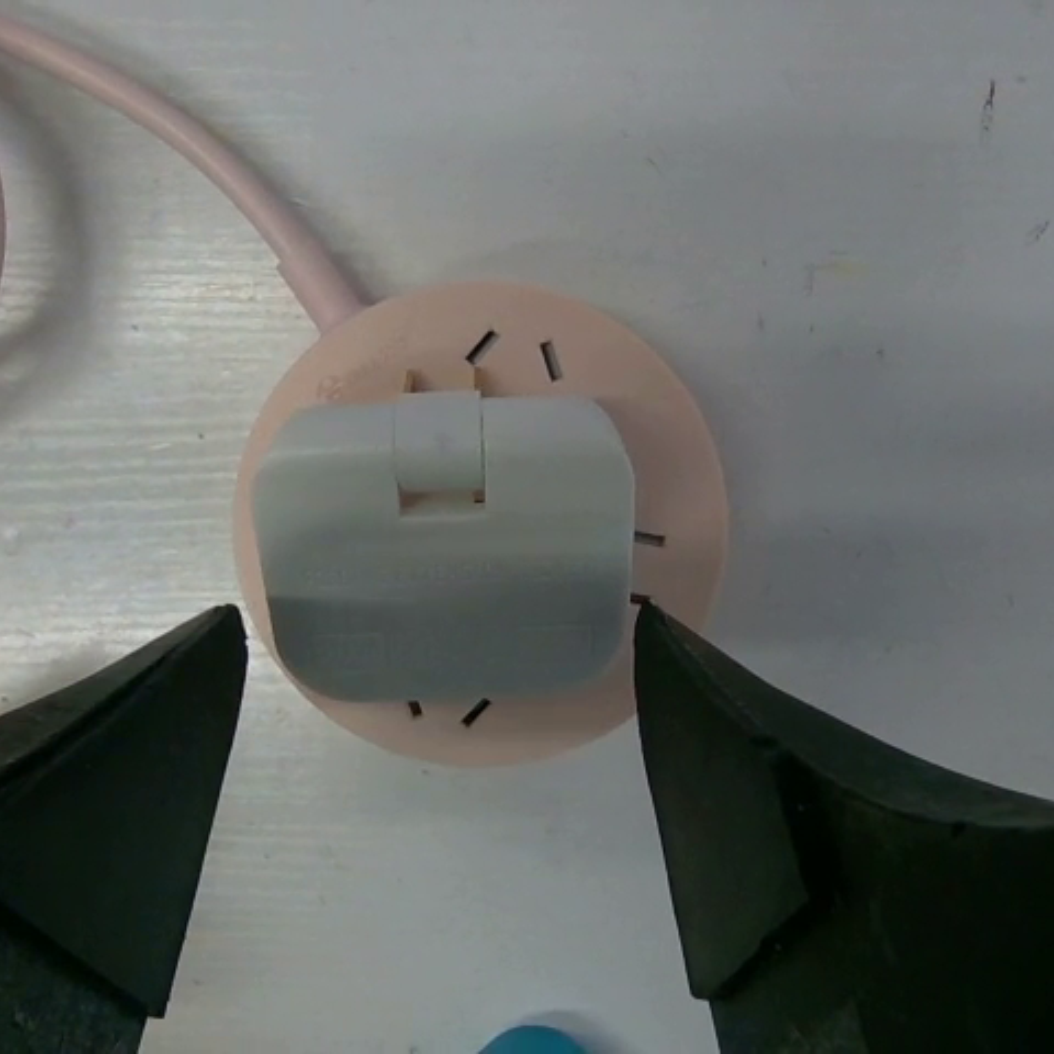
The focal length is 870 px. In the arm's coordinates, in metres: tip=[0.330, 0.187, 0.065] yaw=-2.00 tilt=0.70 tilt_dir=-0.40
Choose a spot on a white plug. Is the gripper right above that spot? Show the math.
White plug: at (444, 532)
Where the gripper would land: (434, 629)
Gap right in the image ≈ 0.003 m
Gap up in the image ≈ 0.018 m
Image right, in the arm's axes = (cos(yaw), sin(yaw)) = (cos(-2.00), sin(-2.00)) = (-0.416, -0.909)
Image up, in the arm's axes = (-sin(yaw), cos(yaw)) = (0.909, -0.416)
Move = gap right × image right + gap up × image up = 0.003 × (-0.416, -0.909) + 0.018 × (0.909, -0.416) = (0.015, -0.010) m
Target = tip + move = (0.330, 0.187) + (0.015, -0.010) = (0.345, 0.177) m
Distance to move = √(0.015² + (-0.010)²) = 0.018 m
Lined up (within 0.02 m)? 0.018 < 0.02, so yes
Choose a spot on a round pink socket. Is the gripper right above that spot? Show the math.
Round pink socket: at (532, 341)
Where the gripper would land: (434, 629)
Gap right in the image ≈ 0.018 m
Gap up in the image ≈ 0.050 m
Image right, in the arm's axes = (cos(yaw), sin(yaw)) = (cos(-2.00), sin(-2.00)) = (-0.416, -0.909)
Image up, in the arm's axes = (-sin(yaw), cos(yaw)) = (0.909, -0.416)
Move = gap right × image right + gap up × image up = 0.018 × (-0.416, -0.909) + 0.050 × (0.909, -0.416) = (0.038, -0.037) m
Target = tip + move = (0.330, 0.187) + (0.038, -0.037) = (0.368, 0.150) m
Distance to move = √(0.038² + (-0.037)²) = 0.053 m
Lined up (within 0.02 m)? 0.053 ≥ 0.02, so no
